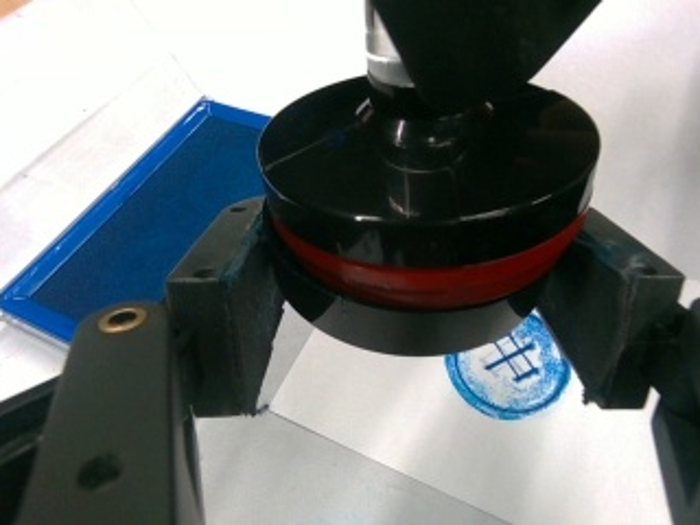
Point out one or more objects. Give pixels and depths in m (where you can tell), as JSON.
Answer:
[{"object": "red band", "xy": [427, 281]}, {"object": "round blue imprint", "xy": [515, 370], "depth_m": 0.165}]

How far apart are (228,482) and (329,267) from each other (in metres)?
0.110

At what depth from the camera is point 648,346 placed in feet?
0.242

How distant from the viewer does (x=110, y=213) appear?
0.212m

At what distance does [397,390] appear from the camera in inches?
6.55

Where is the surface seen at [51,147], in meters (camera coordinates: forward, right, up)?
(0.267, -0.162, 0.062)

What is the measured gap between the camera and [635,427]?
0.489 feet

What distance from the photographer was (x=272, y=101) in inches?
10.70

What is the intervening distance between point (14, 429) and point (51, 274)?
150 mm

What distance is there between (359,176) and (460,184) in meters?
0.017

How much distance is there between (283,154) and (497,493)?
4.77 inches

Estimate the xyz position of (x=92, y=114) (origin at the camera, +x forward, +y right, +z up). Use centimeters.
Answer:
(28.2, -14.7, 8.5)

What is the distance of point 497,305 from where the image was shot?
0.080 metres

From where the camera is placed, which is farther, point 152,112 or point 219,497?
point 152,112

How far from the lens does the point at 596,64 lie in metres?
0.263

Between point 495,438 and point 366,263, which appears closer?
point 366,263

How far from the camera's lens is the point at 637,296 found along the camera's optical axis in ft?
0.230

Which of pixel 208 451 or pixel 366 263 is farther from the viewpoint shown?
pixel 208 451
